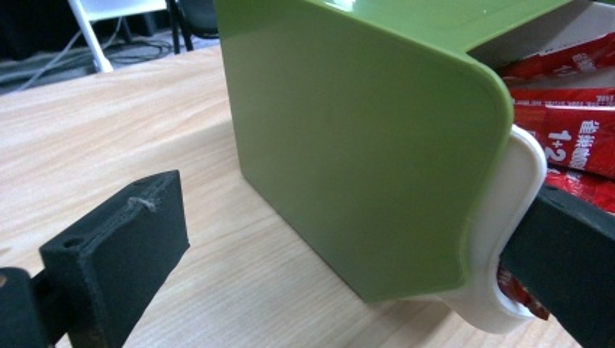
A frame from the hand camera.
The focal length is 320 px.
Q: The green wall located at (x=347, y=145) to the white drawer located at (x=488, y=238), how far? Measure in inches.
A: Around 2.1 in, point to point.
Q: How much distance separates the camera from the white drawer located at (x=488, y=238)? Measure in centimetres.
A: That's 8.3 cm.
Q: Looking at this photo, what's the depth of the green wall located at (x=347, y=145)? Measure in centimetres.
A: The camera is 11.5 cm from the green wall located at (x=347, y=145).
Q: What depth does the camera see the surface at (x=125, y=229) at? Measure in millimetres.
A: 63 mm, roughly.
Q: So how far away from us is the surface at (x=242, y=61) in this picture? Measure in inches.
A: I'd say 6.0 in.
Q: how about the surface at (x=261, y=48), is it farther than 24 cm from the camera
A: No.
